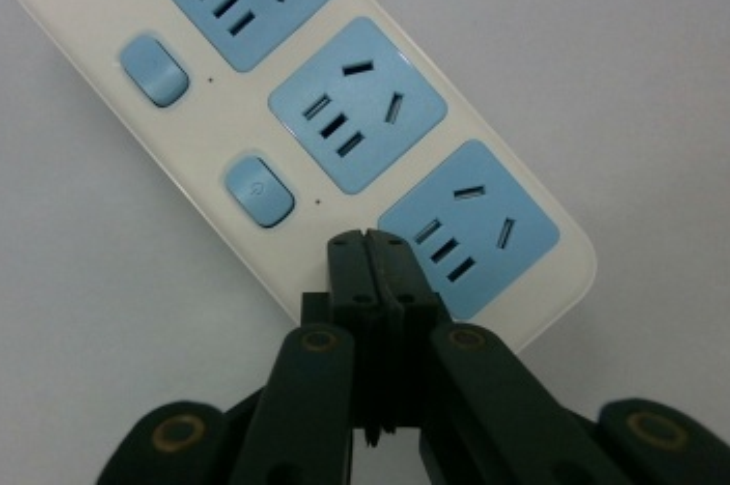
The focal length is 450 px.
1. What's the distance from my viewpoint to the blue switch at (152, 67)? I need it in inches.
roughly 4.6 inches
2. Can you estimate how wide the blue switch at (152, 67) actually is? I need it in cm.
roughly 1.1 centimetres
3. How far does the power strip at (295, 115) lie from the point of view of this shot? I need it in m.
roughly 0.115 metres
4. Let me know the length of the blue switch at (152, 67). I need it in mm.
roughly 19 millimetres
